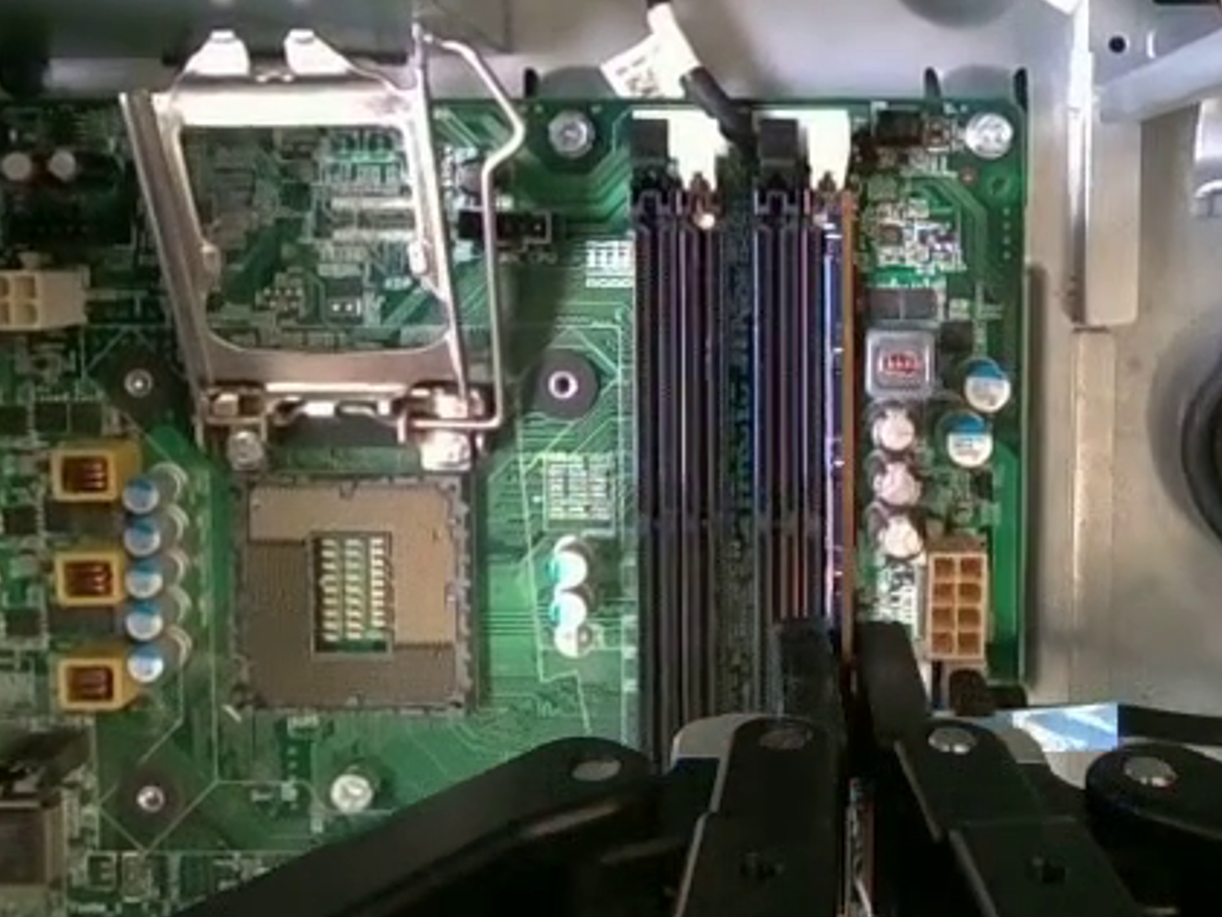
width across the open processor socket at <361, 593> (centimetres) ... 4.0
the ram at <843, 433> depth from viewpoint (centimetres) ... 19.0
